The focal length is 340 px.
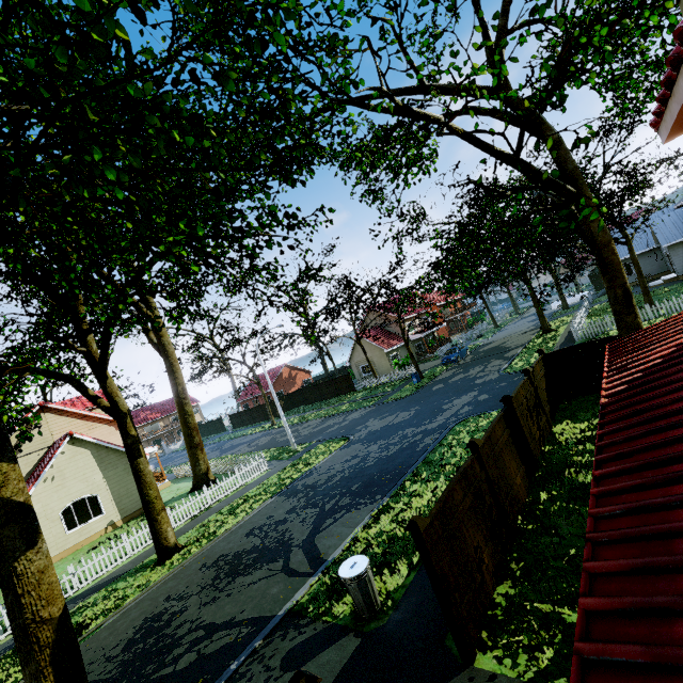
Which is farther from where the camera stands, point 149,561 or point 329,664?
point 149,561

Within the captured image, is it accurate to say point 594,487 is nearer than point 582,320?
Yes

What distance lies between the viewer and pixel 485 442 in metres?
7.80

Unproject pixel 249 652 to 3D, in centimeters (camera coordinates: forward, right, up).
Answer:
(725, -196, -660)

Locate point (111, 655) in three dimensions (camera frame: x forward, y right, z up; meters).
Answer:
(9.05, -6.10, -8.33)

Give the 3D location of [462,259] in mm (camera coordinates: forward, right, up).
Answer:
(13531, 4799, 3235)

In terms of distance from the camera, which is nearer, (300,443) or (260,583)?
(260,583)

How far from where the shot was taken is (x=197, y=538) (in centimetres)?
1466

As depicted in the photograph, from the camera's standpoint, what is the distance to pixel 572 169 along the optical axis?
10.8 m

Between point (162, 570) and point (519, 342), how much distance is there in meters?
31.7

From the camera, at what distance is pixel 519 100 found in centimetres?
1083

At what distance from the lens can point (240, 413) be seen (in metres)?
52.5

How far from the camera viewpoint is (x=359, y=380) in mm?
42125

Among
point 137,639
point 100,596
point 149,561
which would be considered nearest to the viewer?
point 137,639

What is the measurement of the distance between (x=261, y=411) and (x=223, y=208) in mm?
46395

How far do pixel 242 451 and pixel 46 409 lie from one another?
15.1m

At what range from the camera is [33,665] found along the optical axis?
14.1 ft

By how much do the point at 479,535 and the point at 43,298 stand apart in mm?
22544

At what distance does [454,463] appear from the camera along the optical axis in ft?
38.7

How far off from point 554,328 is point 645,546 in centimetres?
3468

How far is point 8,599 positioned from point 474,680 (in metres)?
6.39

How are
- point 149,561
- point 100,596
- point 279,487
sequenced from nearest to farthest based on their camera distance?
point 100,596 < point 149,561 < point 279,487

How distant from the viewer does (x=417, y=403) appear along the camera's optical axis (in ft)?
77.4
